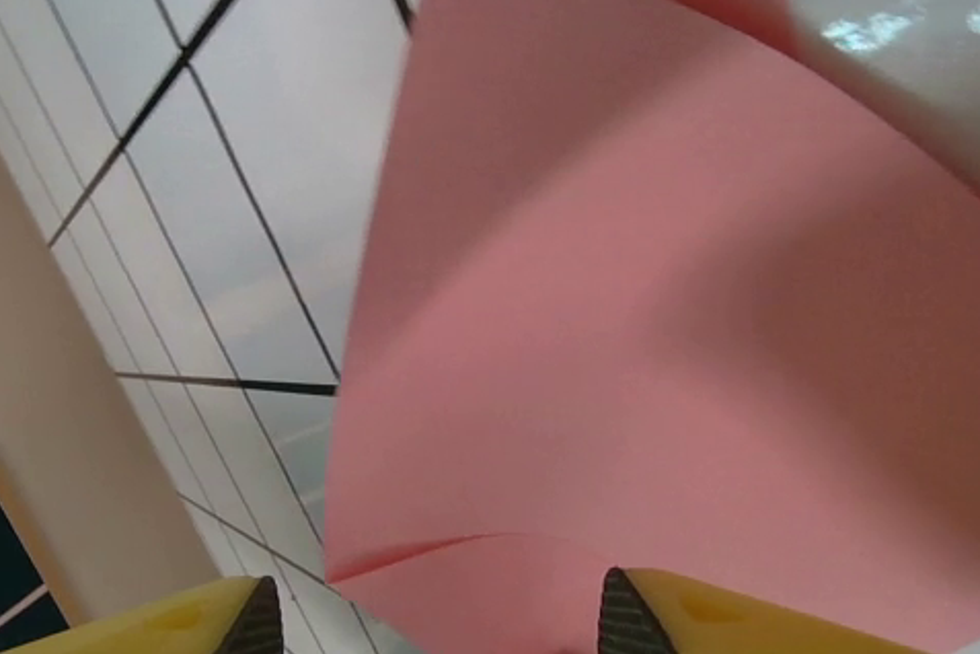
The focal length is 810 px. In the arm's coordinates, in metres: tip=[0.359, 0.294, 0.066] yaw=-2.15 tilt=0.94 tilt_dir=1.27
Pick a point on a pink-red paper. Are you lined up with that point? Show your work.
Pink-red paper: at (685, 323)
Where the gripper would land if lowered vertically: (704, 421)
Offset right in the image ≈ -0.007 m
Offset up in the image ≈ 0.014 m
Image right, in the arm's axes = (cos(yaw), sin(yaw)) = (cos(-2.15), sin(-2.15)) = (-0.547, -0.837)
Image up, in the arm's axes = (-sin(yaw), cos(yaw)) = (0.837, -0.547)
Move = offset right × image right + offset up × image up = -0.007 × (-0.547, -0.837) + 0.014 × (0.837, -0.547) = (0.016, -0.002) m
Goal = tip + move = (0.359, 0.294) + (0.016, -0.002) = (0.375, 0.292) m
Length of the move = √(0.016² + (-0.002)²) = 0.016 m
Lined up (within 0.02 m)? 0.016 < 0.02, so yes
